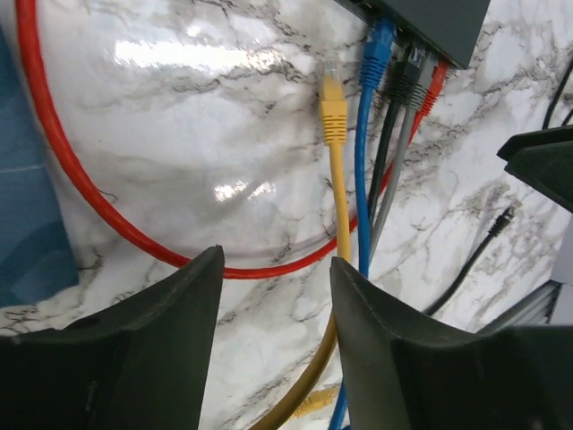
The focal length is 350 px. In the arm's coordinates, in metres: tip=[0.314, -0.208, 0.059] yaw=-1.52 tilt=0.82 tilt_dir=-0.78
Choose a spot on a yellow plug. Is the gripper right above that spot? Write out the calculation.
Yellow plug: pixel (333, 102)
Spot straight below the gripper: (225, 232)
Error right in the image ~ 0.056 m
Error up in the image ~ 0.062 m
Image right, in the arm's axes = (cos(yaw), sin(yaw)) = (cos(-1.52), sin(-1.52)) = (0.051, -0.999)
Image up, in the arm's axes = (-sin(yaw), cos(yaw)) = (0.999, 0.051)
Move = error right * image right + error up * image up = 0.056 * (0.051, -0.999) + 0.062 * (0.999, 0.051) = (0.065, -0.053) m
Target = tip + move = (0.314, -0.208) + (0.065, -0.053) = (0.379, -0.261) m
Length of the move = sqrt(0.065**2 + (-0.053)**2) = 0.084 m
Lined up (within 0.02 m)? 0.084 >= 0.02, so no
